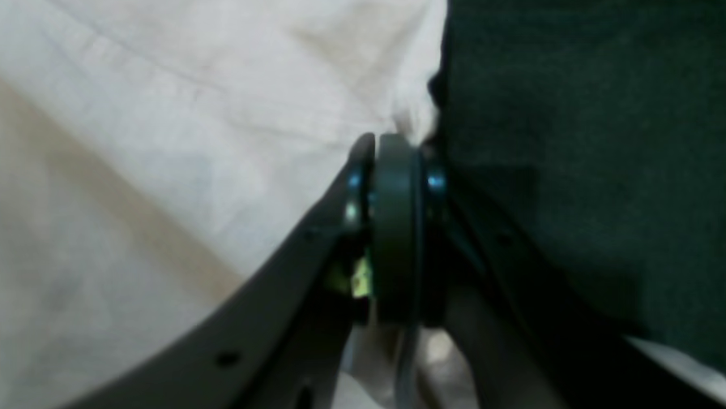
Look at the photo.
Looking at the spot at pixel (x=562, y=407) and the spot at pixel (x=270, y=72), the camera sits closer to the spot at pixel (x=562, y=407).
Looking at the spot at pixel (x=531, y=37) and the spot at pixel (x=515, y=336), the camera sits closer to the spot at pixel (x=515, y=336).
Looking at the spot at pixel (x=58, y=260) and the spot at pixel (x=176, y=6), the camera sits closer to the spot at pixel (x=176, y=6).
Relative to the camera, the spot at pixel (x=156, y=216) sits at a depth of 15.1 cm.
